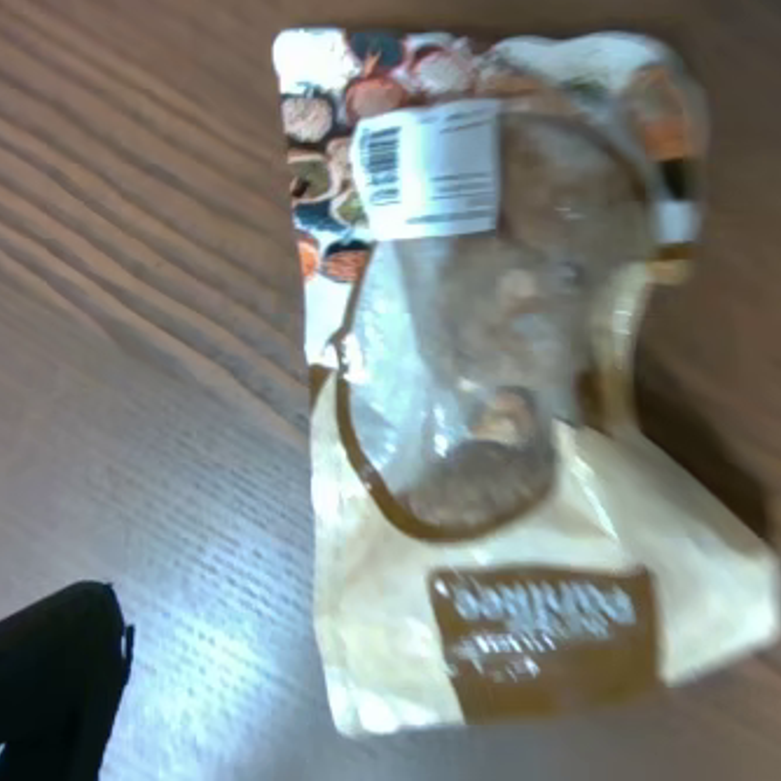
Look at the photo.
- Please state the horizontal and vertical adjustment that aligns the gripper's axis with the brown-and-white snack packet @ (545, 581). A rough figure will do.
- 1cm to the right, then 8cm down.
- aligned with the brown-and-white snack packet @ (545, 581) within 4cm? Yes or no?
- No.
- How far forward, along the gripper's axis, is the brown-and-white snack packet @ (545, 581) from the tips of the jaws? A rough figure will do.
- 10cm.
